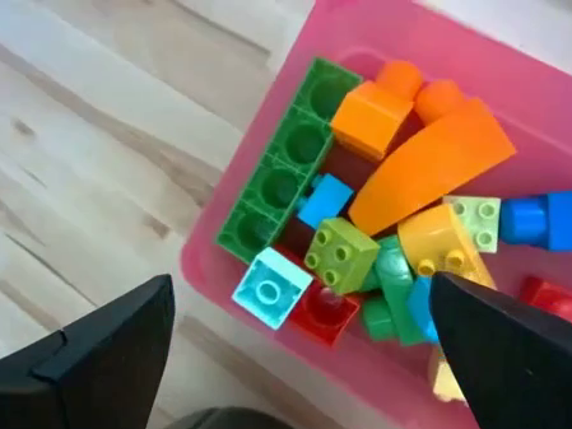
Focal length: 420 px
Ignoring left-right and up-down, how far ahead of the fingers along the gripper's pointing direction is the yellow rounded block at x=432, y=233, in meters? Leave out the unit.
0.117
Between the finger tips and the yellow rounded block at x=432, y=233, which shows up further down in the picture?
the finger tips
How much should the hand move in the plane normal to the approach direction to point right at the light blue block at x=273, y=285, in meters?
left by 0.010, down by 0.053
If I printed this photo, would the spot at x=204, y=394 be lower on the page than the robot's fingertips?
yes
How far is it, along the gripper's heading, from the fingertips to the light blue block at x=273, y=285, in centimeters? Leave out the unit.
10.5
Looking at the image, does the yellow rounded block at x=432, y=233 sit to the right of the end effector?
yes
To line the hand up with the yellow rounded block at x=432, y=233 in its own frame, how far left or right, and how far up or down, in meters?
right by 0.078, down by 0.027
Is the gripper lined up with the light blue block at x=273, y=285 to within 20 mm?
no
